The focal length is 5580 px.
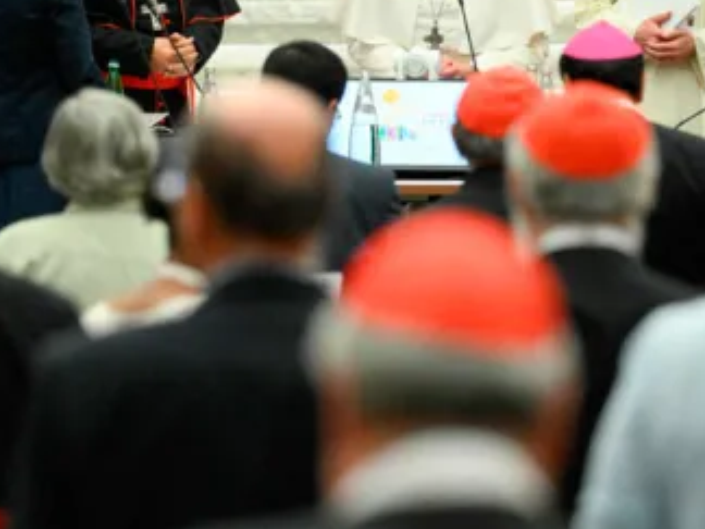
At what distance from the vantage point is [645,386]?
274 inches

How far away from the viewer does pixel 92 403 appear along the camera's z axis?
21.9ft

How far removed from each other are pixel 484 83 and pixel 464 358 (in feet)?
24.5

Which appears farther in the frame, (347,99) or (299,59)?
(347,99)

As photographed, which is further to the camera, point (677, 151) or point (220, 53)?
point (220, 53)

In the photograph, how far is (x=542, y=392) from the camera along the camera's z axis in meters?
4.64

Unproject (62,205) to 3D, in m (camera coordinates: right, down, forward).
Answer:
(-0.93, -0.19, 17.94)

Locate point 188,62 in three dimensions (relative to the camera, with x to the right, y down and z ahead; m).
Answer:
(-0.56, -0.69, 18.93)

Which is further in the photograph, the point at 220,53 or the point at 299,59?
the point at 220,53

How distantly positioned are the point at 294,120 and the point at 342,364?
1.76m

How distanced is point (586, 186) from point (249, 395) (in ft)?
6.79

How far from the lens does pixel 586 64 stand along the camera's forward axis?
13980 mm

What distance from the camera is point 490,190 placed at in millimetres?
11660

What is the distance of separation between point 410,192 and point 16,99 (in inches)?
49.8

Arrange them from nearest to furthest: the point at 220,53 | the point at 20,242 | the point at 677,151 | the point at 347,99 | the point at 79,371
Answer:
the point at 79,371
the point at 20,242
the point at 677,151
the point at 347,99
the point at 220,53

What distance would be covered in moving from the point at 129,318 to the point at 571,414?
0.71 metres

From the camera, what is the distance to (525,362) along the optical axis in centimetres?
461

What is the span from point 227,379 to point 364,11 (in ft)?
45.5

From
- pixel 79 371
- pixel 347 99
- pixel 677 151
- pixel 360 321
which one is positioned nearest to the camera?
pixel 360 321

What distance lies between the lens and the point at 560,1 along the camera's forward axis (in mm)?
28068

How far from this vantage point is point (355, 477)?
4.65 metres

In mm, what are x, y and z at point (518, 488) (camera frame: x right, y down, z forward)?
(138, 186, 4625)

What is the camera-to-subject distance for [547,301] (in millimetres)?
4850
